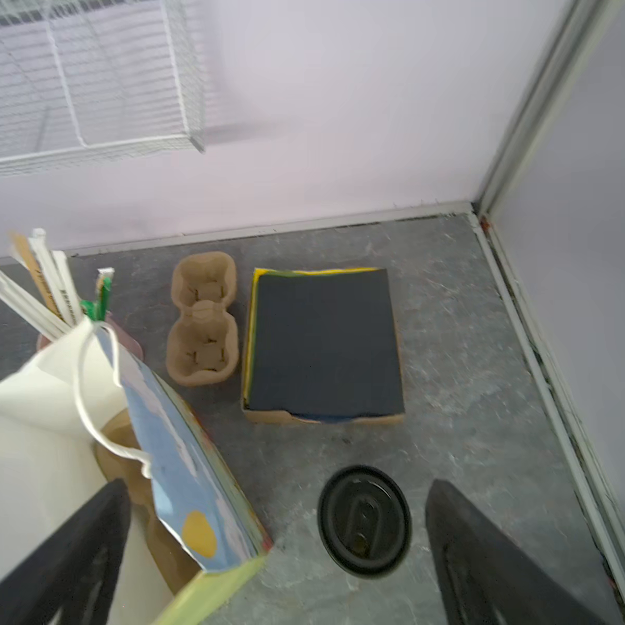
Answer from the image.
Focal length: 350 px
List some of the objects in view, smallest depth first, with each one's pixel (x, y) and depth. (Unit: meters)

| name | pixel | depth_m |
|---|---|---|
| round black plastic container | [364, 523] | 0.331 |
| wooden stick | [21, 243] | 0.432 |
| white stick | [70, 294] | 0.474 |
| brown cardboard cup holder | [202, 347] | 0.552 |

